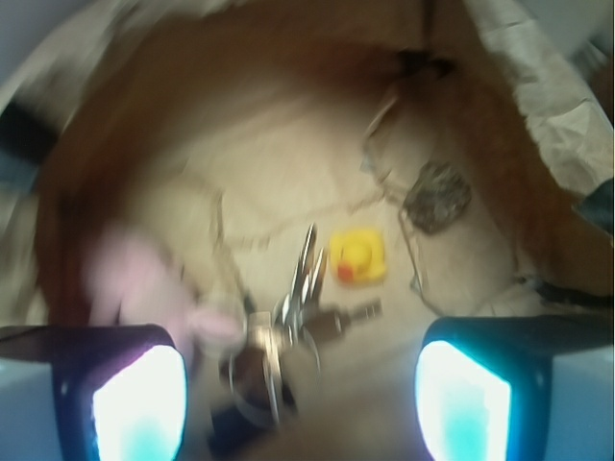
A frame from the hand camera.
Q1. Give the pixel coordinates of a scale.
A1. scale not visible

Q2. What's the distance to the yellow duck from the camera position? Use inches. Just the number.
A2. 6.6

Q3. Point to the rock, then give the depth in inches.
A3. (438, 196), 6.6 inches

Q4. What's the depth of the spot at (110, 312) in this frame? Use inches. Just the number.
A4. 6.1

